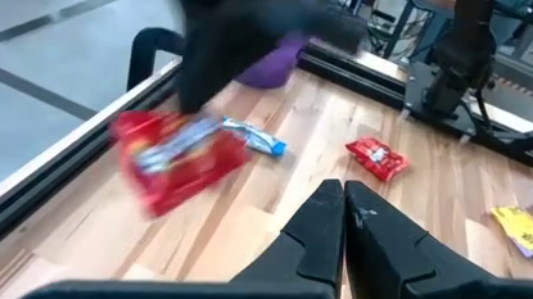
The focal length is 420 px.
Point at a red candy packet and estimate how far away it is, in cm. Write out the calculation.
Position in the image: (170, 179)
Edge pixels: (125, 174), (212, 120)
Apparent size = sqrt((212 - 125)**2 + (174 - 120)**2) = 102 px
True size ~ 6.3 cm
Distance = focal length * true size / apparent size = 420 * 6.3 / 102 = 25.9 cm
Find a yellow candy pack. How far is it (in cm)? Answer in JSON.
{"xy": [524, 230], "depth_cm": 53.3}
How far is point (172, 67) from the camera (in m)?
0.558
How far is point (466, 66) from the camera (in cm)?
61.6
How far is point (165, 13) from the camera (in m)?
2.635
